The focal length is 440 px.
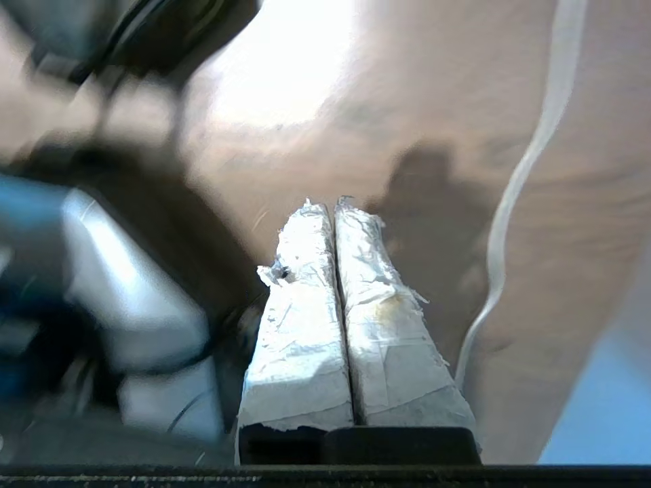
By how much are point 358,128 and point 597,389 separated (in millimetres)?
573

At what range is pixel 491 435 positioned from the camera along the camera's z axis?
30.26 inches

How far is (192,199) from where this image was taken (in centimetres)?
62.5

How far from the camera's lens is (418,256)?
0.654 m

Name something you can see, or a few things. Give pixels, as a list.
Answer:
- white cable (526,169)

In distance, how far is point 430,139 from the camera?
1.954 feet

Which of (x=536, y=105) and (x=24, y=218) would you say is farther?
(x=536, y=105)

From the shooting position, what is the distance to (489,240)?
0.644 m

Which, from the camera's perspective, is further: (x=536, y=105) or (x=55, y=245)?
(x=536, y=105)

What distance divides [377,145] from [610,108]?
296 mm

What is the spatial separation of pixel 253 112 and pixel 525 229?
417mm

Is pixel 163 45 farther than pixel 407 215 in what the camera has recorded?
No

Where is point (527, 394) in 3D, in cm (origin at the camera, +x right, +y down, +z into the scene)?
(33.1, 24.7, 73.5)

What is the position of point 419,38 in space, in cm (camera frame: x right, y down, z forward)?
(11.6, -25.7, 55.1)

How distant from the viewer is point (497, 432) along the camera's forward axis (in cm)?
76.6

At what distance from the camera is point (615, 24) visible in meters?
0.542

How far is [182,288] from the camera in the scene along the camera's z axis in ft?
1.350

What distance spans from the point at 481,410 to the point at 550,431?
0.411ft
